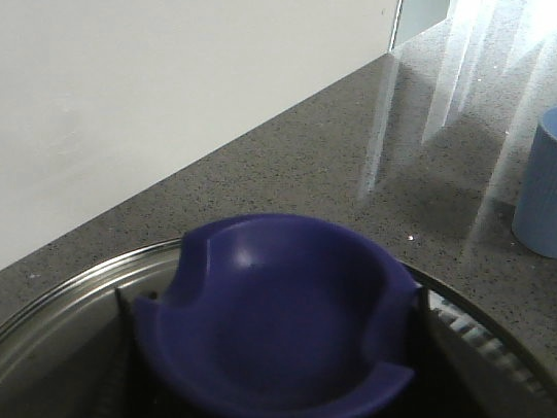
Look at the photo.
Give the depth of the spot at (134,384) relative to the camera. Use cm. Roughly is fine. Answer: 9 centimetres
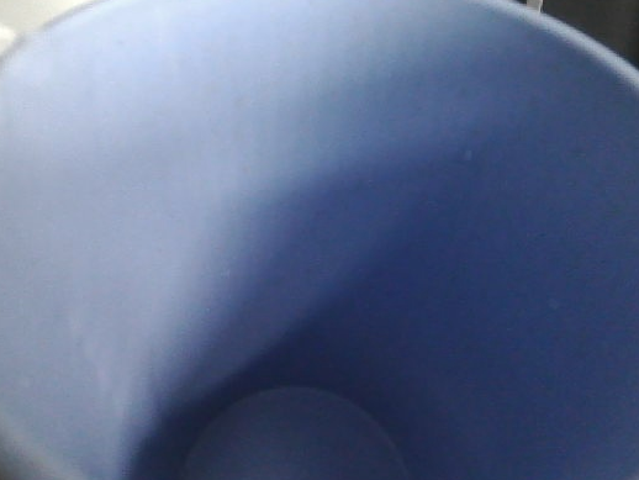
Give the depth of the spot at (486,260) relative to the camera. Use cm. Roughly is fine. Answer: 10 centimetres
